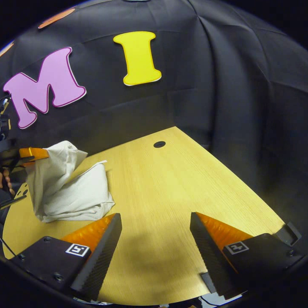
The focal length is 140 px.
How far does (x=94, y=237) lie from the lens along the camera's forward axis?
0.285 ft

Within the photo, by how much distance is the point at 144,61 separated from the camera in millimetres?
467

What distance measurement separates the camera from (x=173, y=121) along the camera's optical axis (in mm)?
729

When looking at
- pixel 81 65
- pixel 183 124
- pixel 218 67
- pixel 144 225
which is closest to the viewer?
pixel 144 225

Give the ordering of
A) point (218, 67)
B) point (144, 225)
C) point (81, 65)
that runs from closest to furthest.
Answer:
point (144, 225), point (81, 65), point (218, 67)

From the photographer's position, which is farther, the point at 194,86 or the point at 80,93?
the point at 194,86

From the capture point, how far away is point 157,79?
21.54 inches

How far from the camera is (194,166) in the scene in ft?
1.411

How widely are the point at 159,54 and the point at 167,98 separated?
0.258 metres

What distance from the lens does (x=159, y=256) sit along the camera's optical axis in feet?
0.689

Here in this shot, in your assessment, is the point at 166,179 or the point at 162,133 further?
the point at 162,133

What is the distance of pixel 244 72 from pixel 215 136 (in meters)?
0.457

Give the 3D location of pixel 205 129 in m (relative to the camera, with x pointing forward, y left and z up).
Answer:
(0.756, -0.305, 0.165)

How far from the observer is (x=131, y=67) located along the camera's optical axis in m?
0.469

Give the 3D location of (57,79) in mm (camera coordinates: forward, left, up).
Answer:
(369, 390, 345)

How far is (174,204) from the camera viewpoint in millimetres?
327

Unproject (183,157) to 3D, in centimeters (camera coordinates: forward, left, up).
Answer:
(49.1, -10.8, -1.3)

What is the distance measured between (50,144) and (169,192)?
609 mm

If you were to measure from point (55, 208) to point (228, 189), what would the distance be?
0.549 meters

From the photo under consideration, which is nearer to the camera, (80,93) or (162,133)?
(80,93)

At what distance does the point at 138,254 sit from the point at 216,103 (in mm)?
790

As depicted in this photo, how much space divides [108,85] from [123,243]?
2.063 ft

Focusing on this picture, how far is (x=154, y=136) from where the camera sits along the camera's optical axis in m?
0.706
